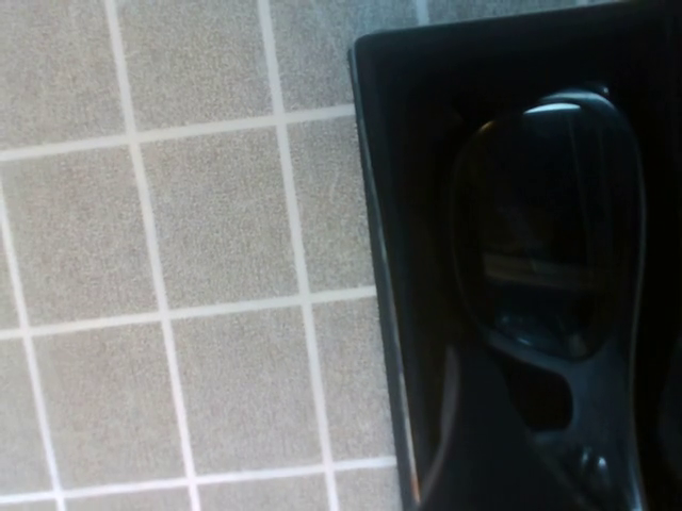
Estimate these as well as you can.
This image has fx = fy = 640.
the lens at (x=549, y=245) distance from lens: 147 mm.
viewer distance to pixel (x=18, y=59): 171 mm.
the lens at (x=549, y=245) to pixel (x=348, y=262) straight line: 52 mm.
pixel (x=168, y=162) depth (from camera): 173 mm.
